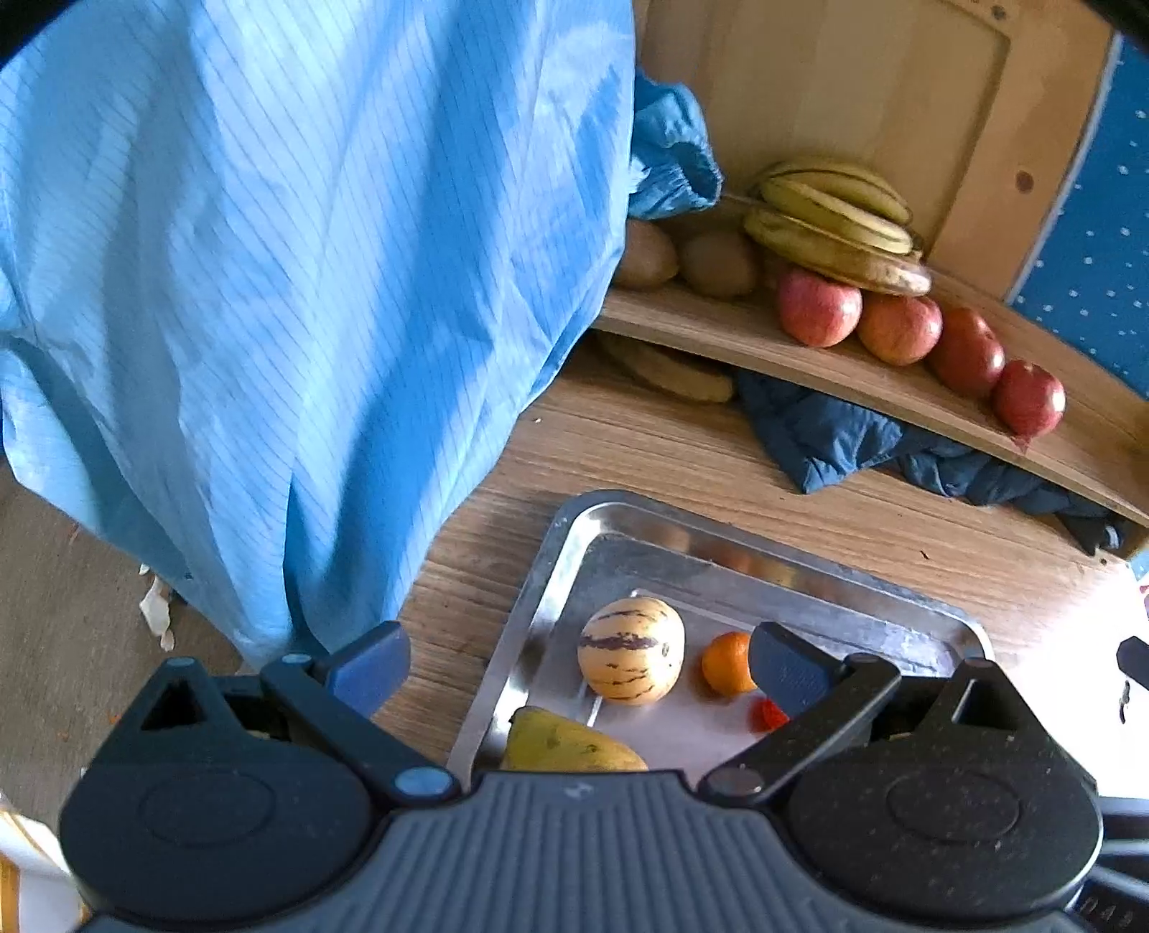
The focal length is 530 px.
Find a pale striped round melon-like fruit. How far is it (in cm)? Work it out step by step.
Position in the image: (632, 643)
Endpoints: (577, 651), (684, 651)
Apparent size = 684 - 577 = 107 px
Actual size ≈ 4.7 cm
Depth = focal length * actual size / apparent size = 530 * 4.7 / 107 = 23.3 cm
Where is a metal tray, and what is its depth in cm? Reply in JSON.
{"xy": [608, 545], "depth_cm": 29.5}
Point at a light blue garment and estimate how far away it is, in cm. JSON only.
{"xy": [301, 247], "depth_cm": 13.2}
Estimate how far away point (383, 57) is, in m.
0.125
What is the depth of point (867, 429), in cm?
33.6
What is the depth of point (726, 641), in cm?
24.4
